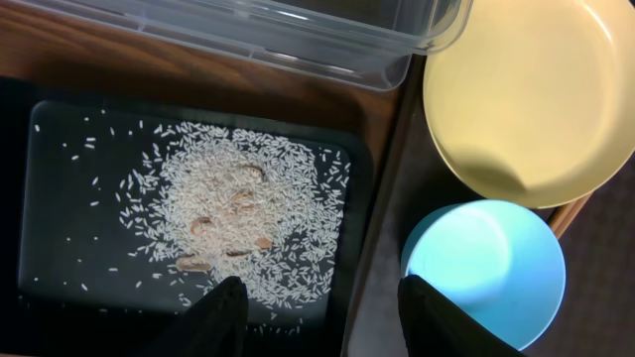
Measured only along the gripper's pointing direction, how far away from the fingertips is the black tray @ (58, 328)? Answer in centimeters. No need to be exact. around 10 centimeters
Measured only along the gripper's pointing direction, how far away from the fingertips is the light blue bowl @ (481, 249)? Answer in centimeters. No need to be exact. around 15 centimeters
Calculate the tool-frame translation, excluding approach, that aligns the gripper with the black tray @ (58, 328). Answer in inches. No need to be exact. left by 8 inches, down by 6 inches
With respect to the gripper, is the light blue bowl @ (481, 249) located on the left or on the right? right
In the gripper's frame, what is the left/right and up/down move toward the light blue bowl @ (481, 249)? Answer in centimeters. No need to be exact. right by 14 centimeters, down by 10 centimeters
